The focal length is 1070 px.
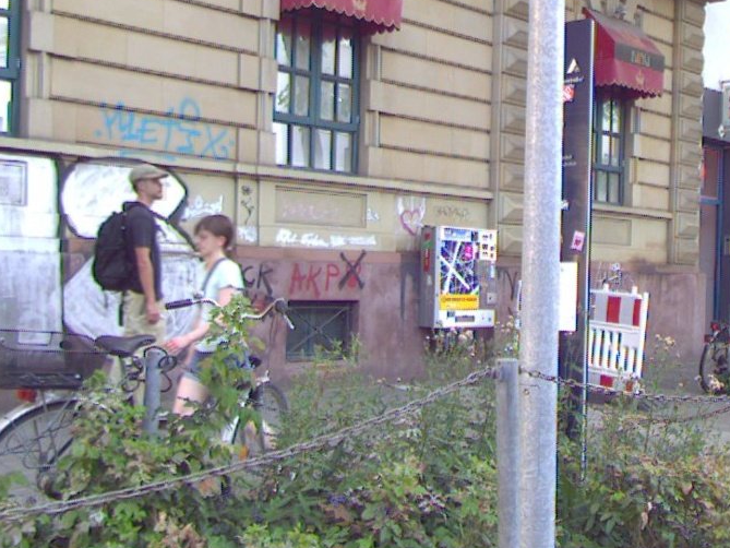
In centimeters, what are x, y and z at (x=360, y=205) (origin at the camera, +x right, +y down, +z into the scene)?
(-2, -66, 1083)

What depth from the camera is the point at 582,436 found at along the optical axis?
19.2 feet

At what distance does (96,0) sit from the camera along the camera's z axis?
8.92m

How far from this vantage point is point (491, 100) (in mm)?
12079

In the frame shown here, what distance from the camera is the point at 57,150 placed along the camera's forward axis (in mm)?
8625

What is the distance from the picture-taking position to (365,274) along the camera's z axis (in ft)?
35.4

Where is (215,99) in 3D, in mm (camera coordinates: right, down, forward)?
(-1301, -1481, 9701)

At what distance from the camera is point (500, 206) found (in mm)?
12209

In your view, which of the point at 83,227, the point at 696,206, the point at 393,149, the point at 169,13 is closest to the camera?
the point at 83,227

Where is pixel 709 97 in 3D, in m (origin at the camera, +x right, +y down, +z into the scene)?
(5.20, -2.55, 15.74)

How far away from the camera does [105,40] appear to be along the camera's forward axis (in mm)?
8921

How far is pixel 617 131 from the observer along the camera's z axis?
555 inches

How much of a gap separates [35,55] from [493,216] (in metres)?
5.45

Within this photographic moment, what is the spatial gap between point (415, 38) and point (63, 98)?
13.5 feet

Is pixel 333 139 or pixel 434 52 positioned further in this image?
pixel 434 52

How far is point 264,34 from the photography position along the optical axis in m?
10.0

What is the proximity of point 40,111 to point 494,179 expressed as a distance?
532 centimetres

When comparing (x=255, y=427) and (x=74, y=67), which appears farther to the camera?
(x=74, y=67)

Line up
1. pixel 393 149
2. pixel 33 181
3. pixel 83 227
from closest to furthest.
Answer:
pixel 83 227, pixel 33 181, pixel 393 149

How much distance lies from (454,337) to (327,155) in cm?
574

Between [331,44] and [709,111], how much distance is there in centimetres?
743

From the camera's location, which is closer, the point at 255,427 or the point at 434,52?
the point at 255,427

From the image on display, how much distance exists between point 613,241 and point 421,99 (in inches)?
152
